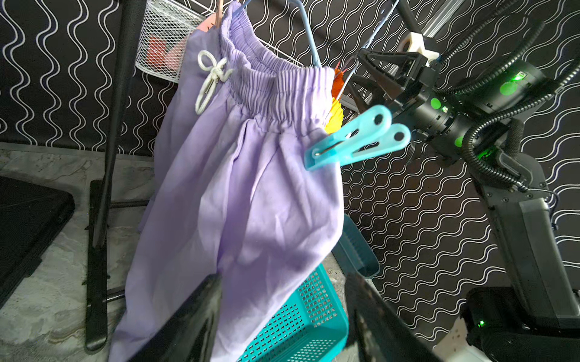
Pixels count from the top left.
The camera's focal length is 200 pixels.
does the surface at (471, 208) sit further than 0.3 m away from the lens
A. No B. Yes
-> B.
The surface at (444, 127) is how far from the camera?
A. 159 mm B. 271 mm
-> B.
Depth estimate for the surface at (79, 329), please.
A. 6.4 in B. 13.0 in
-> B.
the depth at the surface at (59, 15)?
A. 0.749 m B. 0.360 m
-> B.
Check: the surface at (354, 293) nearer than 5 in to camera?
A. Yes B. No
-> A.
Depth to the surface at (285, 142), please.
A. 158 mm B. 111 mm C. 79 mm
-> A.
